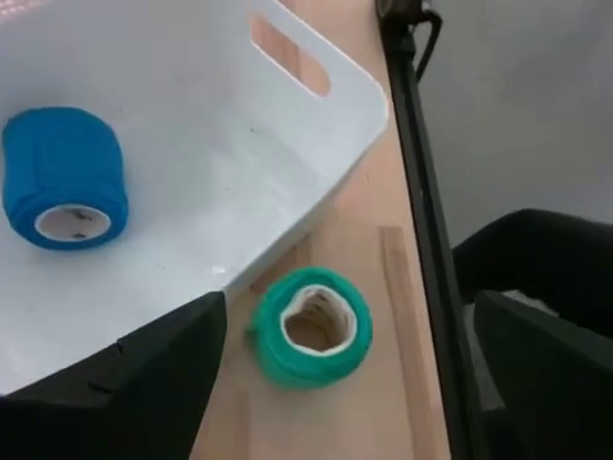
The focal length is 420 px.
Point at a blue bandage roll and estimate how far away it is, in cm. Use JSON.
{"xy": [64, 179], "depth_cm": 17.7}
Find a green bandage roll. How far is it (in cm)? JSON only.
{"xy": [312, 325], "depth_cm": 21.9}
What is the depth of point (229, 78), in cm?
26.7
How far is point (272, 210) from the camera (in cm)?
24.3
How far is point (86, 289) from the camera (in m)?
0.21
